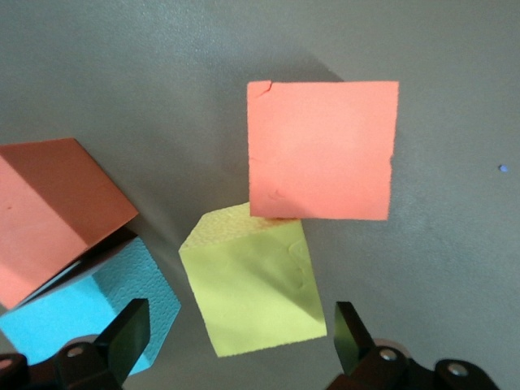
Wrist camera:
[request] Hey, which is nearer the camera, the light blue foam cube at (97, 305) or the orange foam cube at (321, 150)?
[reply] The orange foam cube
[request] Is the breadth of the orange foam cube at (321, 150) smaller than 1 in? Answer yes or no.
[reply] No
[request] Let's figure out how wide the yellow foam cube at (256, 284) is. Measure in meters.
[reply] About 0.06 m
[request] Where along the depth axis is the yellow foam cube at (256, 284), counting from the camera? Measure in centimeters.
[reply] About 15 cm
